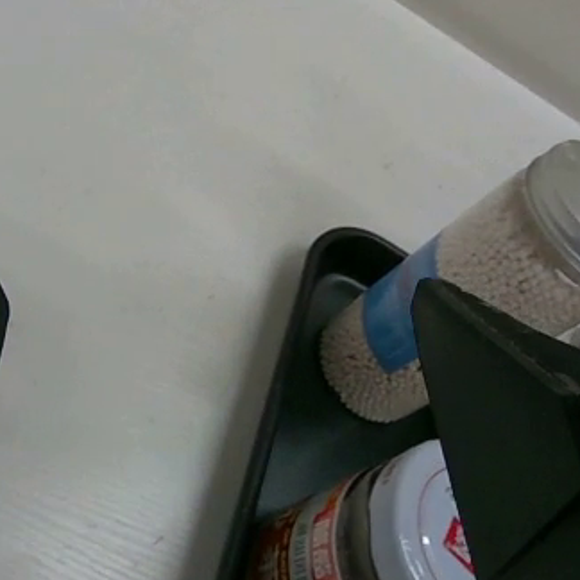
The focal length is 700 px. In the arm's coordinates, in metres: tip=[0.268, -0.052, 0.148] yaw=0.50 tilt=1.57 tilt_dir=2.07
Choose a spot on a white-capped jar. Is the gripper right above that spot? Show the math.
White-capped jar: at (367, 561)
Going straight down, the gripper lands at: (25, 489)
Gap right in the image ≈ 0.084 m
Gap up in the image ≈ -0.031 m
Image right, in the arm's axes = (cos(yaw), sin(yaw)) = (cos(0.50), sin(0.50)) = (0.878, 0.479)
Image up, in the arm's axes = (-sin(yaw), cos(yaw)) = (-0.479, 0.878)
Move = gap right × image right + gap up × image up = 0.084 × (0.878, 0.479) + (-0.031) × (-0.479, 0.878) = (0.089, 0.013) m
Target = tip + move = (0.268, -0.052) + (0.089, 0.013) = (0.357, -0.039) m
Distance to move = √(0.089² + 0.013²) = 0.090 m
Lined up (within 0.02 m)? 0.090 ≥ 0.02, so no
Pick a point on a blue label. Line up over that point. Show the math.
Blue label: at (391, 333)
Going straight down, the gripper lands at: (25, 489)
Gap right in the image ≈ 0.128 m
Gap up in the image ≈ 0.067 m
Image right, in the arm's axes = (cos(yaw), sin(yaw)) = (cos(0.50), sin(0.50)) = (0.878, 0.479)
Image up, in the arm's axes = (-sin(yaw), cos(yaw)) = (-0.479, 0.878)
Move = gap right × image right + gap up × image up = 0.128 × (0.878, 0.479) + 0.067 × (-0.479, 0.878) = (0.080, 0.120) m
Target = tip + move = (0.268, -0.052) + (0.080, 0.120) = (0.348, 0.068) m
Distance to move = √(0.080² + 0.120²) = 0.144 m
Lined up before the move (within 0.02 m)? 0.144 ≥ 0.02, so no
